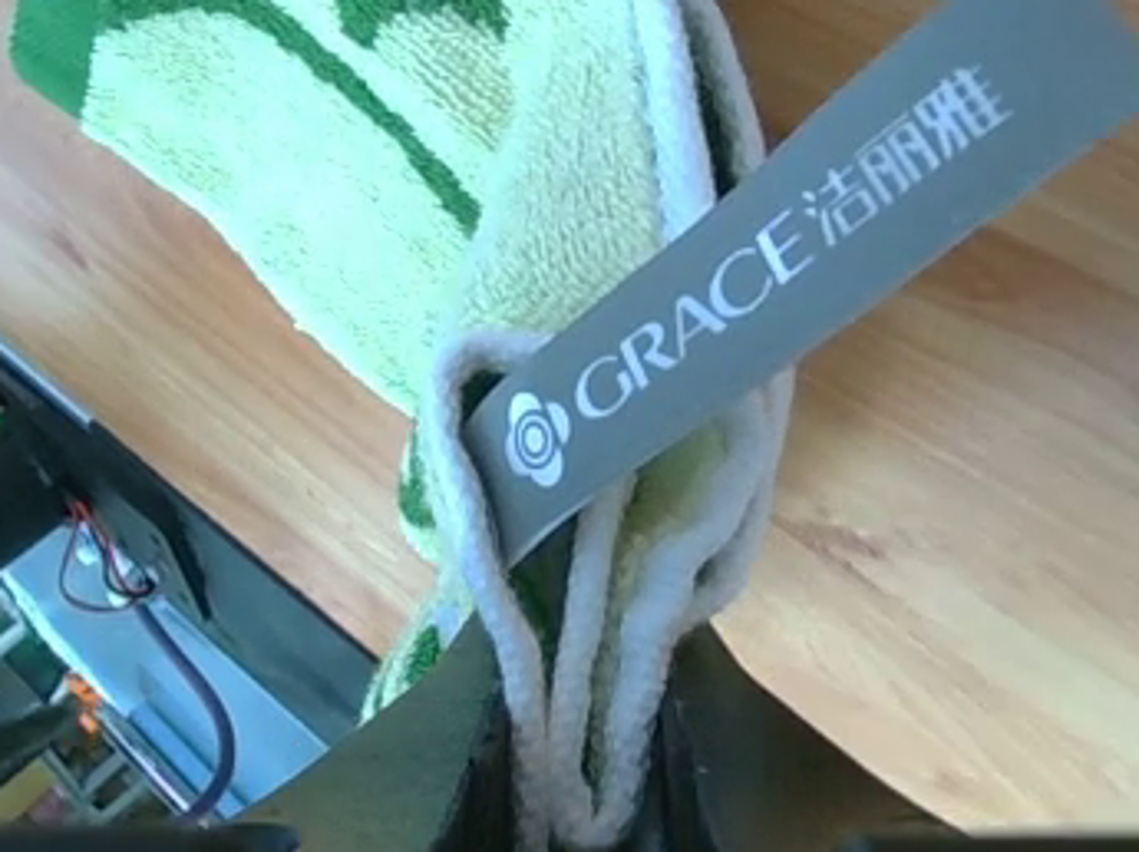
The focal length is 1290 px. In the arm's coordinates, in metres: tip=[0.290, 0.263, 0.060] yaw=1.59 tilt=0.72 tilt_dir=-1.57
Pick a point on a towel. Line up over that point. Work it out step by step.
Towel: pixel (321, 1)
Where the gripper would land: (821, 381)
Offset right in the picture ≈ -0.072 m
Offset up in the picture ≈ 0.036 m
Picture right, in the arm's axes = (cos(yaw), sin(yaw)) = (cos(1.59), sin(1.59)) = (-0.019, 1.000)
Picture up, in the arm's axes = (-sin(yaw), cos(yaw)) = (-1.000, -0.019)
Move = offset right × picture right + offset up × picture up = -0.072 × (-0.019, 1.000) + 0.036 × (-1.000, -0.019) = (-0.035, -0.073) m
Target = tip + move = (0.290, 0.263) + (-0.035, -0.073) = (0.255, 0.190) m
Length of the move = √((-0.035)² + (-0.073)²) = 0.081 m
Lined up before moving (within 0.02 m)? 0.081 ≥ 0.02, so no
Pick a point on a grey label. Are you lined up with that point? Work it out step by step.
Grey label: pixel (800, 249)
Where the gripper would land: (821, 381)
Offset right in the picture ≈ 0.020 m
Offset up in the picture ≈ 0.064 m
Picture right, in the arm's axes = (cos(yaw), sin(yaw)) = (cos(1.59), sin(1.59)) = (-0.019, 1.000)
Picture up, in the arm's axes = (-sin(yaw), cos(yaw)) = (-1.000, -0.019)
Move = offset right × picture right + offset up × picture up = 0.020 × (-0.019, 1.000) + 0.064 × (-1.000, -0.019) = (-0.064, 0.019) m
Target = tip + move = (0.290, 0.263) + (-0.064, 0.019) = (0.226, 0.282) m
Length of the move = √((-0.064)² + 0.019²) = 0.067 m
Lined up (within 0.02 m)? 0.067 ≥ 0.02, so no
